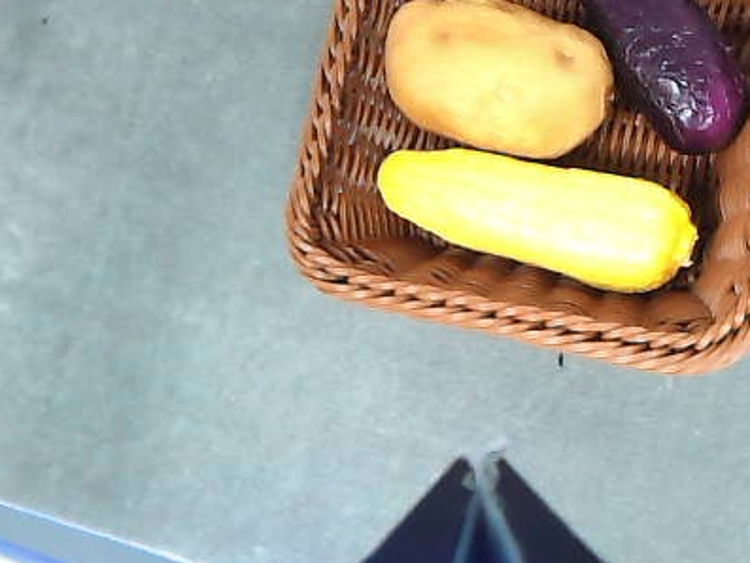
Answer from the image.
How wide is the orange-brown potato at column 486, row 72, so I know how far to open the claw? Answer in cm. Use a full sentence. To fit around the orange-brown potato at column 486, row 72, the fingers should spread 5.4 centimeters.
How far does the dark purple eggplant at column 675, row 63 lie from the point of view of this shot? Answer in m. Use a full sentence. The distance between the lens and the dark purple eggplant at column 675, row 63 is 0.319 meters.
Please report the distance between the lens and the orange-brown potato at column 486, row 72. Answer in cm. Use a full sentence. The z-distance from the camera to the orange-brown potato at column 486, row 72 is 31.8 centimeters.
